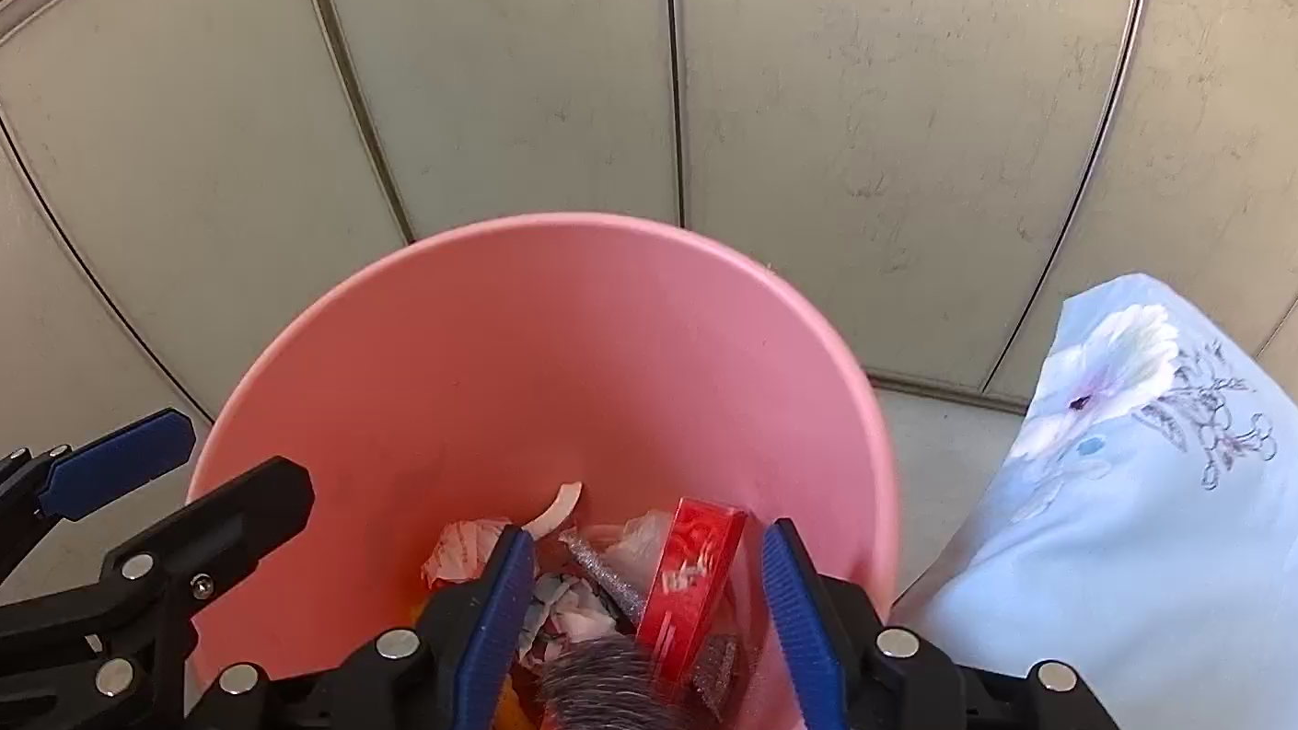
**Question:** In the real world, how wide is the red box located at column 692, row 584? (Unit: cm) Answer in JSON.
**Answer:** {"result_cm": 3.0}

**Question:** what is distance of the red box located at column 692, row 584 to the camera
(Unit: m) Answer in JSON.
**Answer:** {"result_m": 0.226}

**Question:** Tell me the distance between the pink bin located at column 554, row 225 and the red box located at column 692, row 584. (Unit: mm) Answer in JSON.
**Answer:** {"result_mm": 156}

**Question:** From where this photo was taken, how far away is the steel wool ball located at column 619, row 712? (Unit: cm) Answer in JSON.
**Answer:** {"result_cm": 20.6}

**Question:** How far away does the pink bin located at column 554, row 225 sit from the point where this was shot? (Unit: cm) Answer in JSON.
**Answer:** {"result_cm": 21.3}

